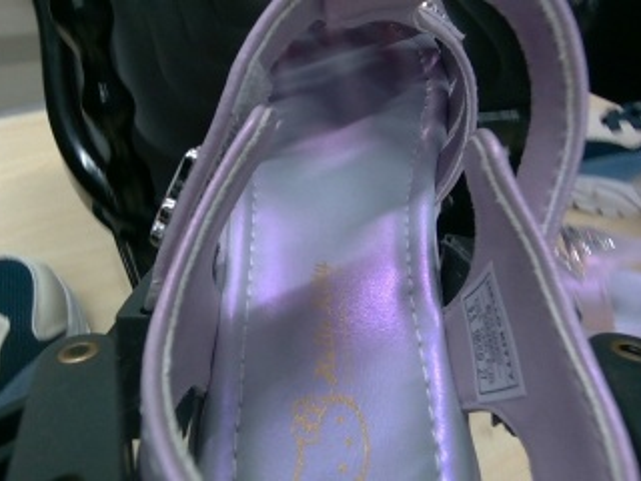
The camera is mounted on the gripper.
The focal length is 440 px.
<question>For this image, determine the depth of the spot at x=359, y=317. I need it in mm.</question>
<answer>Around 88 mm.</answer>
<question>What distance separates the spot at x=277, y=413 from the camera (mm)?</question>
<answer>Around 78 mm.</answer>
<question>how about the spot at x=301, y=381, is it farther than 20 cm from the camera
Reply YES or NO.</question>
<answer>NO.</answer>
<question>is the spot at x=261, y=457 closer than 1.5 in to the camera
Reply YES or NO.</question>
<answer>NO.</answer>
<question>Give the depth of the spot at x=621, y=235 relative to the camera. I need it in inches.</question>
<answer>Around 13.4 in.</answer>
